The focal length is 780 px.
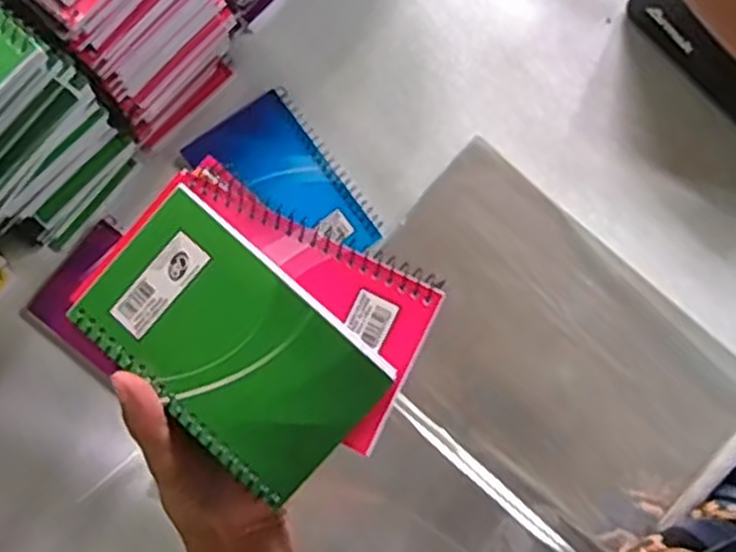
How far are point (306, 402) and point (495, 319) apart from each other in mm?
231

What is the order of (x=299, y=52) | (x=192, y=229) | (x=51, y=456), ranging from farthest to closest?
(x=299, y=52) > (x=51, y=456) > (x=192, y=229)

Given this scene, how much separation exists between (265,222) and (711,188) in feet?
1.201

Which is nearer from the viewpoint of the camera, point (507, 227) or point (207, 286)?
point (207, 286)

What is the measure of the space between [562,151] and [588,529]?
254mm

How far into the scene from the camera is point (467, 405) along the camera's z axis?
0.531 meters

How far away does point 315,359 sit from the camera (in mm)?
345

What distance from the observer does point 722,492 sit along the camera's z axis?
1.761 feet

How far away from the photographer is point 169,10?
0.410 meters

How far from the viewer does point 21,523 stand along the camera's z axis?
49.1 cm

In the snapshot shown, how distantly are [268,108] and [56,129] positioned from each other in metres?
0.188

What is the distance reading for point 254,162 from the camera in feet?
1.743

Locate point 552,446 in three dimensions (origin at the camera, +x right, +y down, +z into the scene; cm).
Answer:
(11.8, 11.1, 54.0)

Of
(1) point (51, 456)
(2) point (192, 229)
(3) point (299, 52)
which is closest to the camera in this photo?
(2) point (192, 229)

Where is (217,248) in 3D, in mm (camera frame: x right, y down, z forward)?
(-68, -13, 346)

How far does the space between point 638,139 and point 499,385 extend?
7.99 inches

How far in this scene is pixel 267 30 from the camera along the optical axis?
0.545 meters

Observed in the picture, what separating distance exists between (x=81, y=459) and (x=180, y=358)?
20.4 cm

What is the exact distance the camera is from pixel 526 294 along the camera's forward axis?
553 mm

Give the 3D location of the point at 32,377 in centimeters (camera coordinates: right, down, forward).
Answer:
(-22.6, 6.8, 50.3)

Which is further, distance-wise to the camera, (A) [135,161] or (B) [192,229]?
(A) [135,161]

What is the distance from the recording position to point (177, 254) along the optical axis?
0.345m
